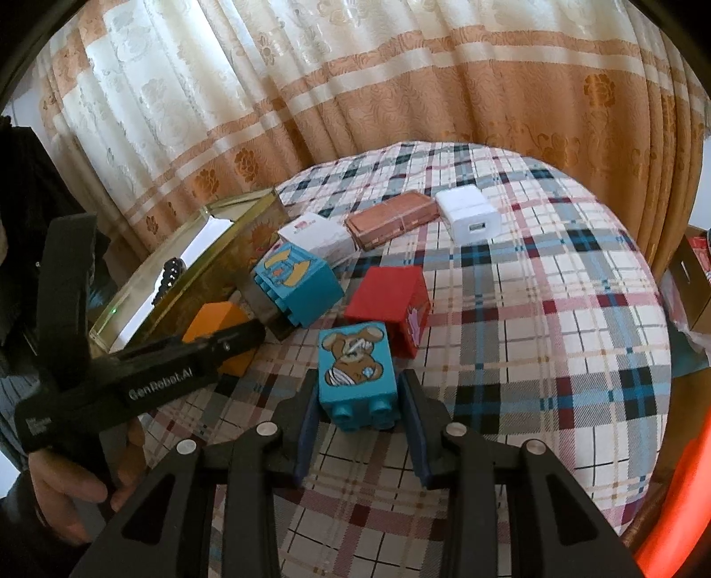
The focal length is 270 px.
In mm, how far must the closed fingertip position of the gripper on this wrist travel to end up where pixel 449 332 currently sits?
53

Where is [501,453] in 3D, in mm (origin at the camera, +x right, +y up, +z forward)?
(44, -45, 67)

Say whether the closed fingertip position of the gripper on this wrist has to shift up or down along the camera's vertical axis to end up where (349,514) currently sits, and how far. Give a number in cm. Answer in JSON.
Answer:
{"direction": "down", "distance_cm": 5.1}

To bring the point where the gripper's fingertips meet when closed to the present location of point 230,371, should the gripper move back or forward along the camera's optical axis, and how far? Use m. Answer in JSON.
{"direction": "forward", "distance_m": 0.041}

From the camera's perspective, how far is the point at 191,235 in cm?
37.2

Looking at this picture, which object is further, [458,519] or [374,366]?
[374,366]

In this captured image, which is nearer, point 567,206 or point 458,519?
point 458,519

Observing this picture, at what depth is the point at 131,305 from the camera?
0.298 metres

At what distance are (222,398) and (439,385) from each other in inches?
5.71

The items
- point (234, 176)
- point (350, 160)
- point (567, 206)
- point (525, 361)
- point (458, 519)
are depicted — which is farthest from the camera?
point (234, 176)

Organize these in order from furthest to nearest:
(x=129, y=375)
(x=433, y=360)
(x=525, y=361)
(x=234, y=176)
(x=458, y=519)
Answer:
(x=234, y=176) → (x=433, y=360) → (x=525, y=361) → (x=129, y=375) → (x=458, y=519)

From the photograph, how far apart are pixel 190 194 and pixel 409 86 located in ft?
2.000

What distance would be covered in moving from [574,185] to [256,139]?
621 millimetres

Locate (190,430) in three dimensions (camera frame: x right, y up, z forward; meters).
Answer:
(-0.120, -0.089, 0.154)

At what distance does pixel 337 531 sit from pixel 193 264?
231 mm

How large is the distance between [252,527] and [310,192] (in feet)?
1.306

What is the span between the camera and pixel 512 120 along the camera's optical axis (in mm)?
361

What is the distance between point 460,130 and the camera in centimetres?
38.7

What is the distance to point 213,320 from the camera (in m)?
0.167

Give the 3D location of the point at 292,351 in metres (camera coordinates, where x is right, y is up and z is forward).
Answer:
(-0.044, -0.029, 0.176)

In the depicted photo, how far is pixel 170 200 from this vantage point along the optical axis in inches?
25.57

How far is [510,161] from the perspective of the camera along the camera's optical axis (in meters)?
0.231

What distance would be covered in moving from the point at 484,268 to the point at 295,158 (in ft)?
1.589

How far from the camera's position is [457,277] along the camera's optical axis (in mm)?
164

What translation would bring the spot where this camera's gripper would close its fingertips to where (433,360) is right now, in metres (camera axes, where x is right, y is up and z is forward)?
(0.037, 0.009, 0.003)

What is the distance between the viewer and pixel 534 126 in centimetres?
35.4
